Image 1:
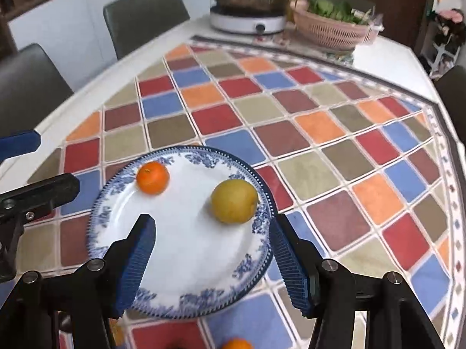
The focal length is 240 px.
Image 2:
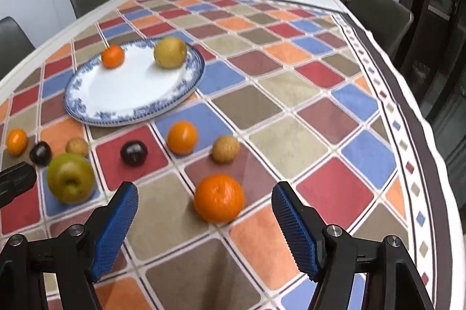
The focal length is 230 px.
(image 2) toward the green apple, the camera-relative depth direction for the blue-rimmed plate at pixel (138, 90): closer
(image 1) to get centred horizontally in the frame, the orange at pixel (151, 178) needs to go right.
